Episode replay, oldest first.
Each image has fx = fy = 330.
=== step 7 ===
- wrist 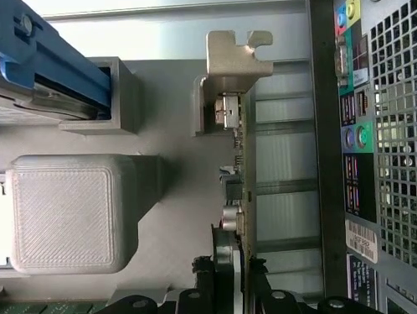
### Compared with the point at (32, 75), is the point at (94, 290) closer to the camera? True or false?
False

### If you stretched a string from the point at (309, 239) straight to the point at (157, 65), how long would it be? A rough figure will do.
15 cm

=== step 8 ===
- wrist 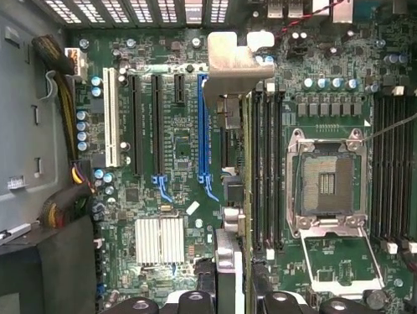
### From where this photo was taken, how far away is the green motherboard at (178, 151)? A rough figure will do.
30 cm

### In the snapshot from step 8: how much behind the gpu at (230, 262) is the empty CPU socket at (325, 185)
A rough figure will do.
17 cm

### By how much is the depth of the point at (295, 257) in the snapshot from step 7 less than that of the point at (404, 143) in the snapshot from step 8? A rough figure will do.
8 cm

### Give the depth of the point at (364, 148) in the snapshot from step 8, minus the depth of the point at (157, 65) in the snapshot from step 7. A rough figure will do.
9 cm

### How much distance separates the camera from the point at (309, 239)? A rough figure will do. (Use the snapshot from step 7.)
22 cm

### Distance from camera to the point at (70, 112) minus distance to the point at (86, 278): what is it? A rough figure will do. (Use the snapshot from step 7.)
-6 cm

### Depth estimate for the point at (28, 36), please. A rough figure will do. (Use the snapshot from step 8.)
24 cm

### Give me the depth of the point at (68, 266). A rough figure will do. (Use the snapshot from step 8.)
23 cm

